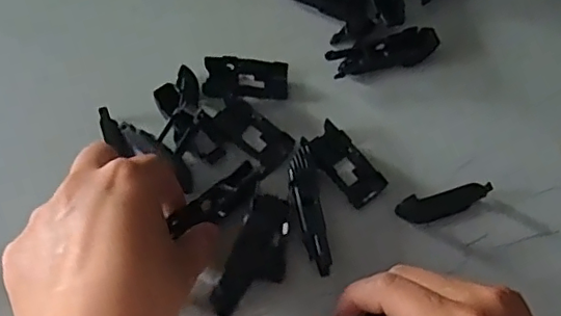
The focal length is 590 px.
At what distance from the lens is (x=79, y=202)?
25.0 cm

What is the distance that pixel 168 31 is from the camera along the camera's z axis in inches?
16.38

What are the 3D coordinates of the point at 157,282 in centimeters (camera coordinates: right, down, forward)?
(-4.8, 4.9, 23.3)

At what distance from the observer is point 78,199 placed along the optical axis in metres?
0.252

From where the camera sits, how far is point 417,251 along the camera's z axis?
0.334 metres

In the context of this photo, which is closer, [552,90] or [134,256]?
[134,256]

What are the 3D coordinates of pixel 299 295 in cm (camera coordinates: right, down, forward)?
(1.0, 7.4, 31.9)

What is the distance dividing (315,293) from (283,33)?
0.581ft

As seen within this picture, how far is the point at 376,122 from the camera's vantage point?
37.4cm

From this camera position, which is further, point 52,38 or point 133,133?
point 52,38

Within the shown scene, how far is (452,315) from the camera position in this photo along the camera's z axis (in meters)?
0.254

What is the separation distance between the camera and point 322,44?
0.396 m

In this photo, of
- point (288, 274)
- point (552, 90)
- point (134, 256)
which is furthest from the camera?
point (552, 90)

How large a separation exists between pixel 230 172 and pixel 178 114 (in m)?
0.045

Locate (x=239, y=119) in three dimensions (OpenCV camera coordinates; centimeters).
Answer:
(-2.5, -2.4, 36.7)

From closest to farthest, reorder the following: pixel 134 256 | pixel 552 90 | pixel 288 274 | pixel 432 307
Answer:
pixel 134 256 < pixel 432 307 < pixel 288 274 < pixel 552 90

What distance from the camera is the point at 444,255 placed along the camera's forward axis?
33.5cm

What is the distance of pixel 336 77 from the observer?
1.252 ft

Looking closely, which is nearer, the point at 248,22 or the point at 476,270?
the point at 476,270

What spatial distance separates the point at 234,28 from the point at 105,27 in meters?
0.095

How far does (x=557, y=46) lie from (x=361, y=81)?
14.3cm

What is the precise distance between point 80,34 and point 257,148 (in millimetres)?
164

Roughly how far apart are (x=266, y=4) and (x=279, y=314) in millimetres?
212
